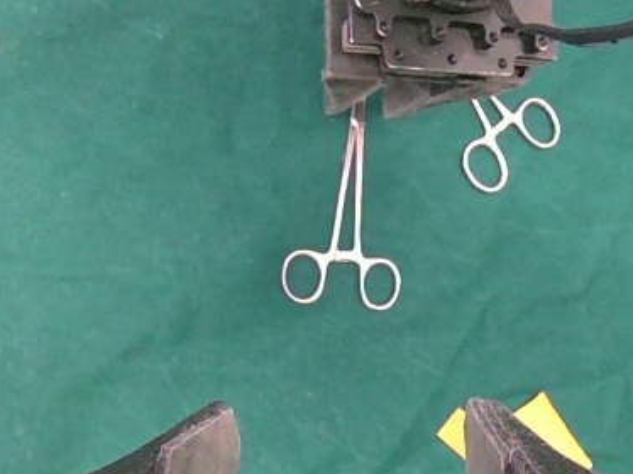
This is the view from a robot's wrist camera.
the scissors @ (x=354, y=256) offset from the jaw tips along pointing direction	15.8 centimeters
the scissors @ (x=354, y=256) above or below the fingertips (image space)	above
